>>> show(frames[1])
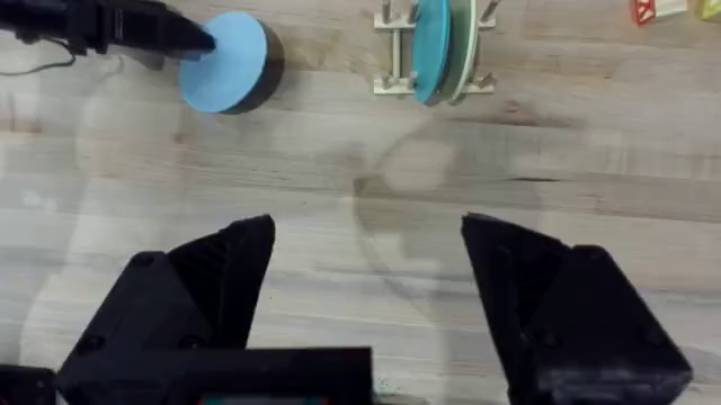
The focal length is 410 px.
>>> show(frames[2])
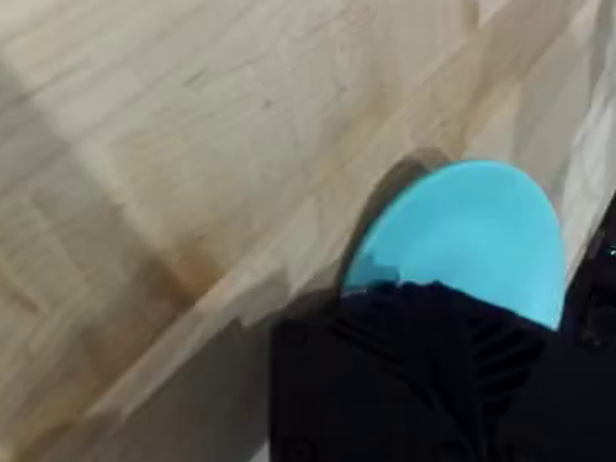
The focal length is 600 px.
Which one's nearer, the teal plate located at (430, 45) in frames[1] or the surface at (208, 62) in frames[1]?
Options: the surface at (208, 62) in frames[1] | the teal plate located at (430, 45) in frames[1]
the teal plate located at (430, 45) in frames[1]
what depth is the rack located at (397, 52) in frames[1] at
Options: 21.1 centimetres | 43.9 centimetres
43.9 centimetres
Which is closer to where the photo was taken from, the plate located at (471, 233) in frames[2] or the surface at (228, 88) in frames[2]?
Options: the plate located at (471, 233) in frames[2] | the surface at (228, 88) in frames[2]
the surface at (228, 88) in frames[2]
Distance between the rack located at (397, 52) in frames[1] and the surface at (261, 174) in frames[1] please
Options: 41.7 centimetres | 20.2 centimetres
20.2 centimetres
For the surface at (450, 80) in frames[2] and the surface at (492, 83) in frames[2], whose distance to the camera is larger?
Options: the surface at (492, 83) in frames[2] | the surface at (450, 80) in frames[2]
the surface at (492, 83) in frames[2]
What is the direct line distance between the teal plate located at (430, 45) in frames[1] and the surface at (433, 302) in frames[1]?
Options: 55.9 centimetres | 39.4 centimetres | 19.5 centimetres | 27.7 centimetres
27.7 centimetres
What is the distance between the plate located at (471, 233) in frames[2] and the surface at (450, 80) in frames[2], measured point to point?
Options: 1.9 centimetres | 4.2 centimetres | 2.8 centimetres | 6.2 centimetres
6.2 centimetres
